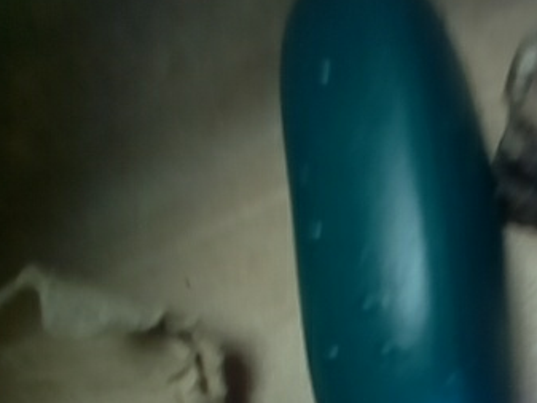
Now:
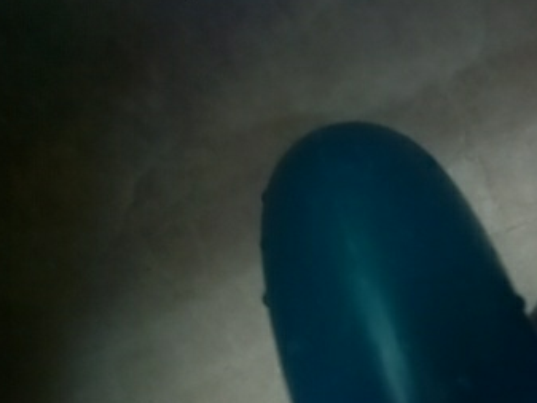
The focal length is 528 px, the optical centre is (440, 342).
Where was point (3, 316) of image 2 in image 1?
[50, 180]
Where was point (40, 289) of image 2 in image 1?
[83, 156]
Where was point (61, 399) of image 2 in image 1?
[95, 249]
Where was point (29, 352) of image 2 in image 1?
[69, 211]
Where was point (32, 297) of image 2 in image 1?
[75, 163]
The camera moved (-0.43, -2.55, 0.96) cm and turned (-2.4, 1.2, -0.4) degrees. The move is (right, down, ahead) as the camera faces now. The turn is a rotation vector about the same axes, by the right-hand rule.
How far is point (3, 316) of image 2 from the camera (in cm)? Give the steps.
Same point in image 1: (50, 180)
Lens distortion: too large to triangulate
Depth by eye ≈ 6.6 cm
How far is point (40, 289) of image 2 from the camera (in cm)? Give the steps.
Same point in image 1: (83, 156)
Lens distortion: too large to triangulate
Depth by eye ≈ 6.6 cm
